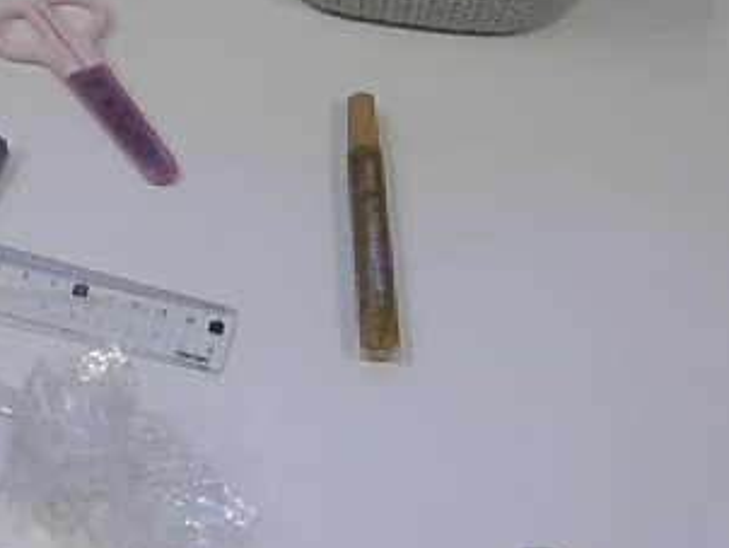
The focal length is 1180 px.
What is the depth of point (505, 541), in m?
0.381
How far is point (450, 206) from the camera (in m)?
0.469
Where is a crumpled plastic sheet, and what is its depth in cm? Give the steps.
Position in the image: (107, 471)
Edge pixels: (35, 525), (164, 420)
Size in pixels = √((164 − 35)² + (525 − 420)²) = 166 px
Real size ≈ 5.5 cm
Distance = focal length × real size ÷ size in pixels = 1180 × 5.5 ÷ 166 = 39.1 cm
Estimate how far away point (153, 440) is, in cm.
39.4
